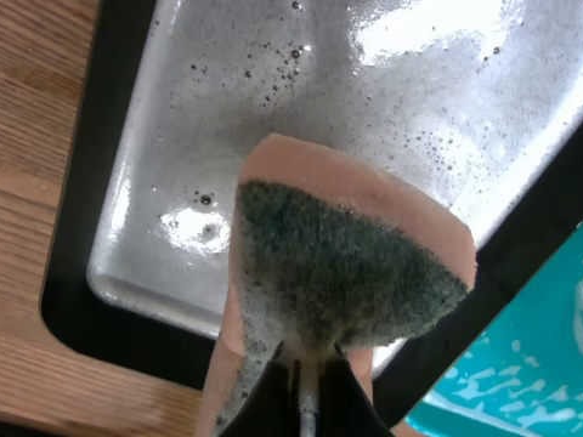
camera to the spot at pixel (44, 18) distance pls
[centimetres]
16 centimetres.
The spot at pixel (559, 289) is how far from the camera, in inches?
That's 8 inches.
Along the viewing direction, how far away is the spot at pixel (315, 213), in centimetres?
About 9 centimetres.
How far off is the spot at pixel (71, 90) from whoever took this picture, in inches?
Its depth is about 7 inches.
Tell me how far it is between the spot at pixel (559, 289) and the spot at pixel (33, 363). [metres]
The distance is about 0.32 metres.
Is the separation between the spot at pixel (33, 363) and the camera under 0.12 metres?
No
